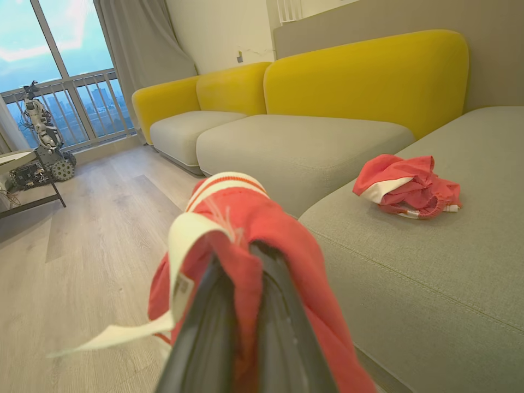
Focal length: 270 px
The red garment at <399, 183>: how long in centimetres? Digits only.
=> 19.4
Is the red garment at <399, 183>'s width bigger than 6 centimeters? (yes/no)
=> yes
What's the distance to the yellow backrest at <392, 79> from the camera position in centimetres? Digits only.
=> 113.1
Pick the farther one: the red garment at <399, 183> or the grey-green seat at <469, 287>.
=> red garment
